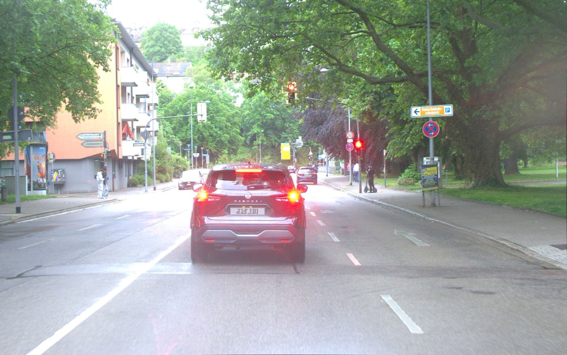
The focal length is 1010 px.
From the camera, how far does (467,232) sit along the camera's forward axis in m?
23.9

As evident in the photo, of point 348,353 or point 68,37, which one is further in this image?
point 68,37

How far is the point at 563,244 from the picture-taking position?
63.4 feet

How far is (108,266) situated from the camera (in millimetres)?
15915

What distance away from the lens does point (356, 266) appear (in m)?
15.6

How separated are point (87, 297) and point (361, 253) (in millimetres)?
7522

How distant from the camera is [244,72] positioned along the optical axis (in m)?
47.3

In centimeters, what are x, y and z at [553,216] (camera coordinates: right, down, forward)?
(729, 115, 2714)

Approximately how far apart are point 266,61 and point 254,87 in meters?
1.43

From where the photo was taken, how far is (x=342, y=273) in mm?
14835

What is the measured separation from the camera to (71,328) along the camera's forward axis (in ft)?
31.3

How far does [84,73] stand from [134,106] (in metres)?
32.9

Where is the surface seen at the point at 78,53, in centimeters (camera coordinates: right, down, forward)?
(-846, -495, 4205)

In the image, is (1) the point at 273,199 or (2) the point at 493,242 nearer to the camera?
(1) the point at 273,199

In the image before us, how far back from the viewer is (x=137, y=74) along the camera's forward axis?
7678cm

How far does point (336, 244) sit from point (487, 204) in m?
17.0

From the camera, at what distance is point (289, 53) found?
48768 mm

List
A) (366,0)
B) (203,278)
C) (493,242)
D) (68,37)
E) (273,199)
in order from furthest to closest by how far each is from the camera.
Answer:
(366,0) → (68,37) → (493,242) → (273,199) → (203,278)

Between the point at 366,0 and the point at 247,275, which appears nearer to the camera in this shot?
the point at 247,275

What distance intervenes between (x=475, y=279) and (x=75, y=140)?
59.3 metres

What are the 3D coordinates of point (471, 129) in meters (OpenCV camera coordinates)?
(8.71, -2.02, 46.52)

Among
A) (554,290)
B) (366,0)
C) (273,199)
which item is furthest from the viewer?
(366,0)

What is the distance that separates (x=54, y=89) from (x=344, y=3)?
46.3 ft
